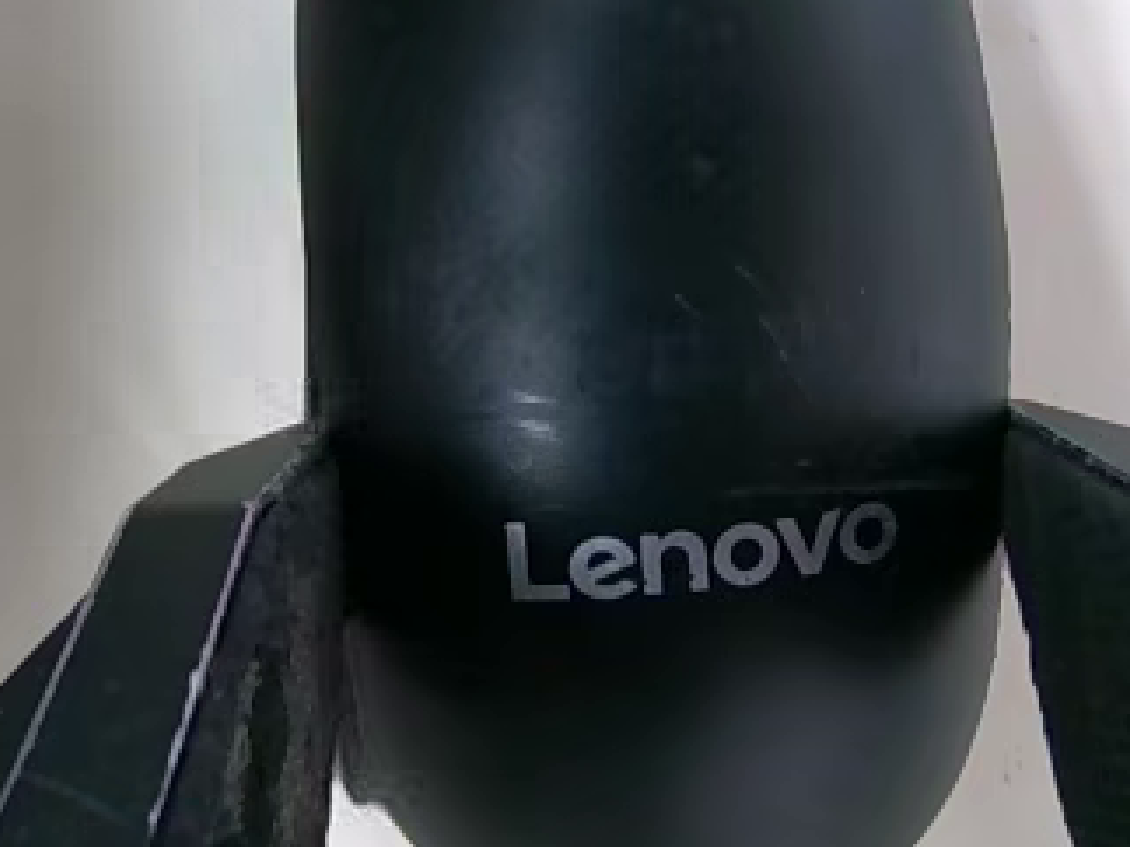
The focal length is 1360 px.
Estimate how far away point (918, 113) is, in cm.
9.9
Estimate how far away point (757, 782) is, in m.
0.09
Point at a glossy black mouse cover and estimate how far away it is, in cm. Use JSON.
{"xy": [655, 201], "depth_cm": 9.1}
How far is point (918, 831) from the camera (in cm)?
10.1
